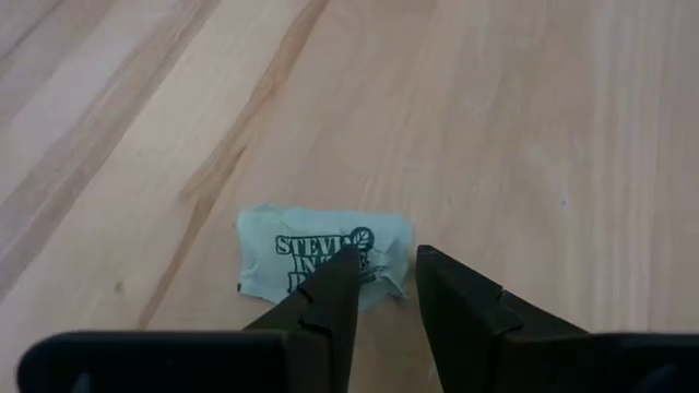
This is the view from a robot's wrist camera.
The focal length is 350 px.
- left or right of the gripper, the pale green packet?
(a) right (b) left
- b
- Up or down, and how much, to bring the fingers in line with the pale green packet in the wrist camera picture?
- up: 0.4 cm
